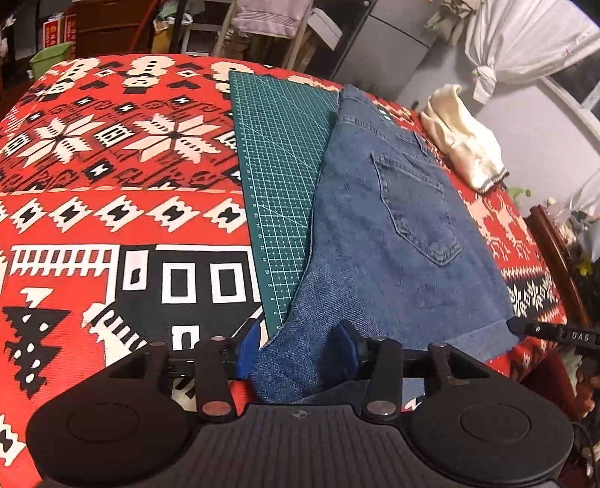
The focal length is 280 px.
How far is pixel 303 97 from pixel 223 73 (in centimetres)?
13.1

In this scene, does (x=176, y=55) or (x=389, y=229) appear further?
(x=176, y=55)

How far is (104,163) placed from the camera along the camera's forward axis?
19.3cm

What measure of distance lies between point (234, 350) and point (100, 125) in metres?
0.278

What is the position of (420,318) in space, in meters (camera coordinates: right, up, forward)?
(0.102, -0.047, 0.218)

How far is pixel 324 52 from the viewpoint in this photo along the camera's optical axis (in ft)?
4.508

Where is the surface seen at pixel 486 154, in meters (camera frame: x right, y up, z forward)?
(0.383, 0.222, 0.449)

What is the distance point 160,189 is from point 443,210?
302mm

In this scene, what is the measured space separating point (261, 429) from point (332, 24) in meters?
1.767

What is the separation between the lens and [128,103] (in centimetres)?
24.1

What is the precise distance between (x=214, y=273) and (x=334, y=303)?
0.085 meters

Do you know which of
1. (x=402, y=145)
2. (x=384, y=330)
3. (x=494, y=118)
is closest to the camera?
(x=384, y=330)

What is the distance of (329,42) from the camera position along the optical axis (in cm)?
125.5

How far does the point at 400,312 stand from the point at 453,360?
127 millimetres

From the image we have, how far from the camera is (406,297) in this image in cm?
22.2

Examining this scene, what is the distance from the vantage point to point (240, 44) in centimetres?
121.9

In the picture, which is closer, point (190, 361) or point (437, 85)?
point (190, 361)

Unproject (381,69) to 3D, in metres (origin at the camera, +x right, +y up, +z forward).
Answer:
(0.510, 1.212, 1.401)

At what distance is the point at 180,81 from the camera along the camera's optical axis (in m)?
0.296

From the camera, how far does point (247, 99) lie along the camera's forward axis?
0.316m

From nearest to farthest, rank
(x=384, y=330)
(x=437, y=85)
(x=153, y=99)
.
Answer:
(x=384, y=330) < (x=153, y=99) < (x=437, y=85)

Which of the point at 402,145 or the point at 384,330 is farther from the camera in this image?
the point at 402,145

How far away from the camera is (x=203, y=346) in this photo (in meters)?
0.098
